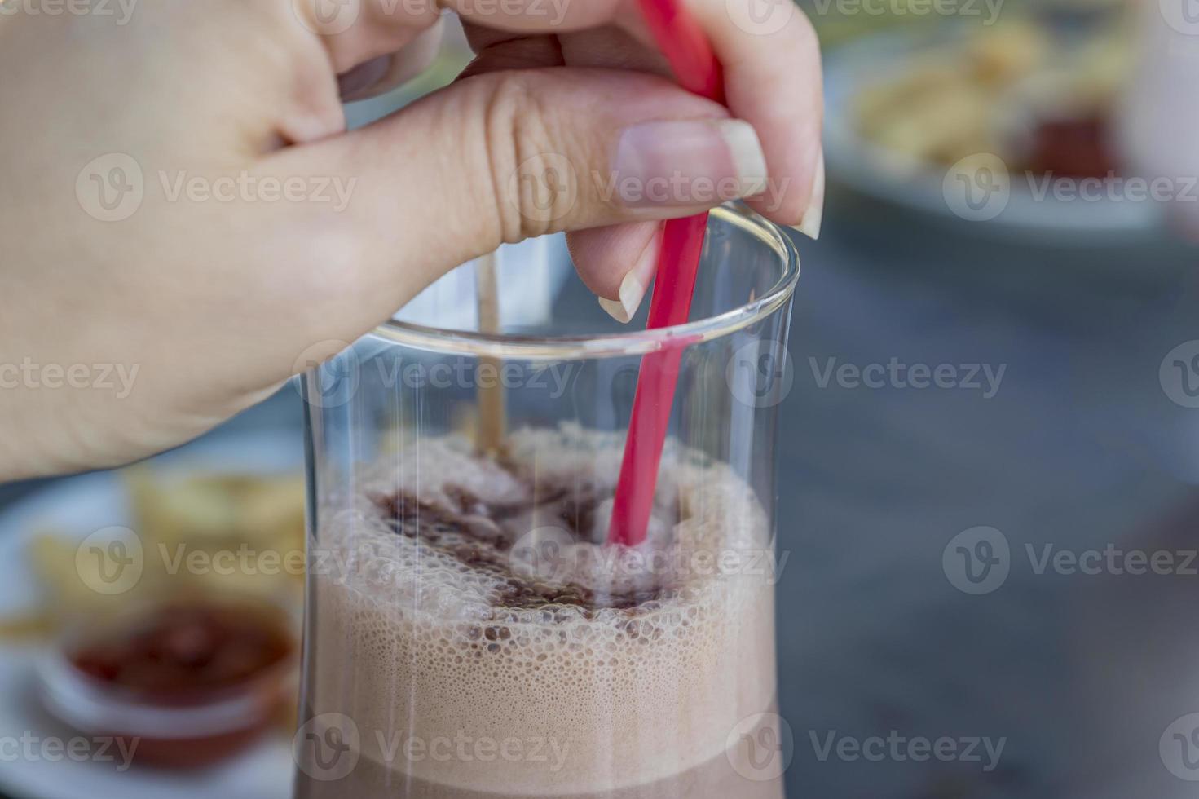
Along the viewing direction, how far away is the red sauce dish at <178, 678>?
Close to 440 millimeters.
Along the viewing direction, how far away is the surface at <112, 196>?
Close to 267 millimeters.
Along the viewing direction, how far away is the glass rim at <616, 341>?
Close to 267 millimeters.
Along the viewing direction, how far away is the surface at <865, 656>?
Close to 427 millimeters.
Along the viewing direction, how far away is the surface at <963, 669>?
Close to 425 millimeters.
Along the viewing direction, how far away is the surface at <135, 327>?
Close to 272 millimeters.
